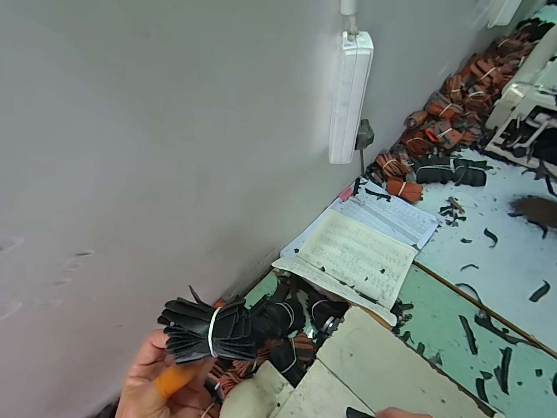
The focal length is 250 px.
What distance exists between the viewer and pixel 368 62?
0.281m

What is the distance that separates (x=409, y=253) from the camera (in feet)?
1.706

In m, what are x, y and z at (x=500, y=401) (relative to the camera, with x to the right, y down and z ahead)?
(0.346, 0.299, 0.392)

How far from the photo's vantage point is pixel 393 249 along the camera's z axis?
53.0 centimetres

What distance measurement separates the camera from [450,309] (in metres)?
0.473

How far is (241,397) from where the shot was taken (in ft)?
0.769

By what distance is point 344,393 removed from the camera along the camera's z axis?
0.301 metres

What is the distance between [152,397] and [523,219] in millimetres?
750

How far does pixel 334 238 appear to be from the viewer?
0.560 metres

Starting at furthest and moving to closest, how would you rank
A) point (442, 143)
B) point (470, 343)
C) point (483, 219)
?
point (442, 143), point (483, 219), point (470, 343)

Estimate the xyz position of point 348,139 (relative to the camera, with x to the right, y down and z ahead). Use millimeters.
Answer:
(101, -101, 366)

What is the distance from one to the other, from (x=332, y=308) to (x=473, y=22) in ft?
2.535

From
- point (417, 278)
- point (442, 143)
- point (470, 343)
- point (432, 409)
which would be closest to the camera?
point (432, 409)

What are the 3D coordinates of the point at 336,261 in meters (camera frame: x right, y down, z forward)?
(0.119, 0.108, 0.515)

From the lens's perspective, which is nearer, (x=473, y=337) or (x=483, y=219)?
(x=473, y=337)

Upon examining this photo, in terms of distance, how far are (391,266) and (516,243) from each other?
27.7 cm

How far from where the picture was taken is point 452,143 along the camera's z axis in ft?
2.159

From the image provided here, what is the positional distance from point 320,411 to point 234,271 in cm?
24.3

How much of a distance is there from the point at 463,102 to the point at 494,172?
0.751 ft

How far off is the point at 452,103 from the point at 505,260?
0.445 metres

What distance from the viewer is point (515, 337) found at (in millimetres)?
437

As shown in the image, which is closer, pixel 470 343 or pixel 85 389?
pixel 85 389

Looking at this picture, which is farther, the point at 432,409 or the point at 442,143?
the point at 442,143
